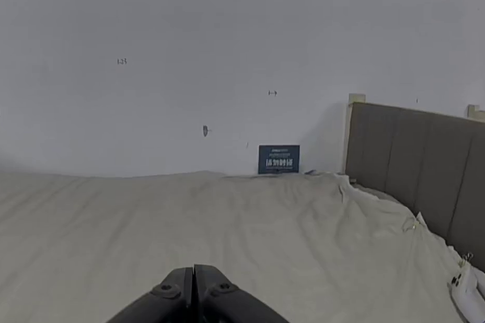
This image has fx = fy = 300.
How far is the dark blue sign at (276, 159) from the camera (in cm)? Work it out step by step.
True size ≈ 17.5 cm
Opposite edges: (258, 159), (299, 159)
Size in pixels = 299 - 258 = 41 px
Depth = focal length * true size / size in pixels = 300 * 17.5 / 41 = 128.0 cm
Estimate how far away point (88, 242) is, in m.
0.625
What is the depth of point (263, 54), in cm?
113.9
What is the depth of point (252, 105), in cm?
117.6
